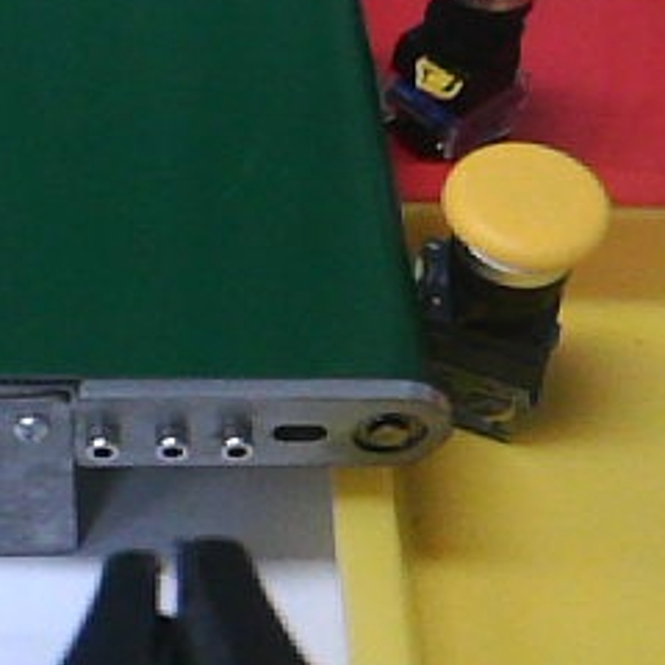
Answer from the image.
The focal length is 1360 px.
> Right or left? Which way must the yellow cap at (525, 203) be moved for it to appear horizontally centred in the photo?
left
> Is the yellow cap at (525, 203) narrow enough to fit between fingers that open to 2 cm? True or false?
false
